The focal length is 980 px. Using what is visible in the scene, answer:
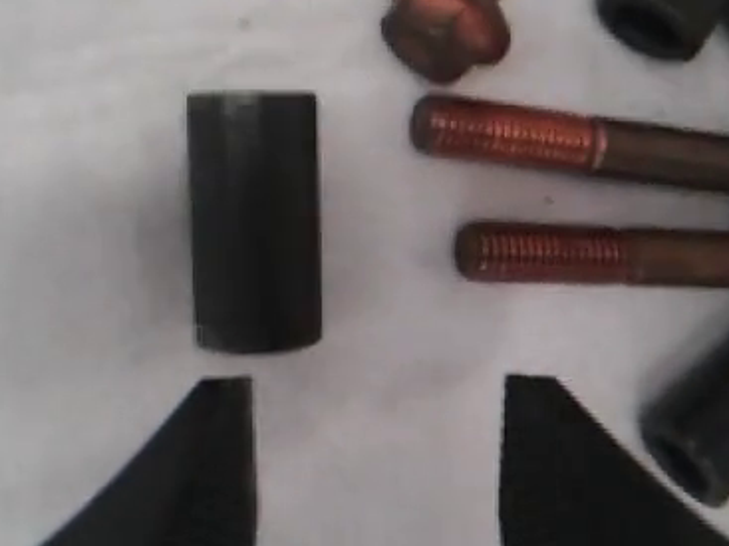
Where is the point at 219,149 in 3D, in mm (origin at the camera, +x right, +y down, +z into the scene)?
(-18, -15, 119)

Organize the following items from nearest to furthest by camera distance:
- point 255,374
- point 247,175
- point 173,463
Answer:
point 173,463, point 247,175, point 255,374

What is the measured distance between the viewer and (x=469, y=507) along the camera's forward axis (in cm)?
15.8

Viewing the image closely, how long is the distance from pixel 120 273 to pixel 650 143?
3.08 inches

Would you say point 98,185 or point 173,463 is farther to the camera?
point 98,185

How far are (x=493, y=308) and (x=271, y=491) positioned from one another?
43 millimetres

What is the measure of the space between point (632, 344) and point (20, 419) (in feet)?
0.312

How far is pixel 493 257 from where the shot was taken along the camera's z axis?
0.142m

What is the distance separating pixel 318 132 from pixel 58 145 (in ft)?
0.116

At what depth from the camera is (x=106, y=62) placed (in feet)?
0.416

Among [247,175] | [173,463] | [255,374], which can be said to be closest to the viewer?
[173,463]

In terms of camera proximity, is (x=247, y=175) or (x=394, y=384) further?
(x=394, y=384)

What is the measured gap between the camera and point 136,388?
137 millimetres

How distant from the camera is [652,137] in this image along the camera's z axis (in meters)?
0.144

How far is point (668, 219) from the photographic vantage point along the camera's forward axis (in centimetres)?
16.2

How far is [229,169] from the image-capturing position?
0.391ft

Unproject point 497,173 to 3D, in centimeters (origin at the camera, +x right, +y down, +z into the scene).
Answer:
(2.0, -1.5, 14.9)

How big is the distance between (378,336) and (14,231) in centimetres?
5.4

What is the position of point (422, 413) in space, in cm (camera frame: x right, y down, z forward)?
(0.9, 2.1, 15.3)

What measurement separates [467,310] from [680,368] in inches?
1.63

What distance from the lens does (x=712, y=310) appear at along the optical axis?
0.168 meters

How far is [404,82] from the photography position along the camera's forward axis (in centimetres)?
14.1

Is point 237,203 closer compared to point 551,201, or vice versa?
point 237,203
